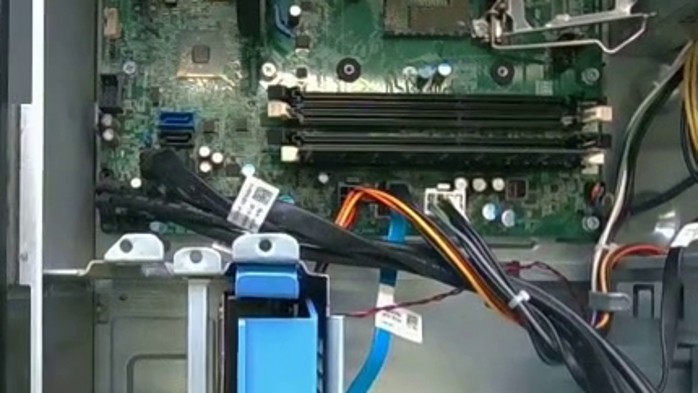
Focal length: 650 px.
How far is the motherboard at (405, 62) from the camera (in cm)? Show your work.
True span ≈ 24.3 cm
Endpoints: (101, 62), (603, 62)
Apparent span = 603 − 101 = 502 px
Distance = focal length × true span / apparent span = 650 × 24.3 / 502 = 31.5 cm
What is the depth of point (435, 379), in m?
0.329
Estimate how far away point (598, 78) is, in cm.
31.1
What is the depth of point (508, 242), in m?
0.315
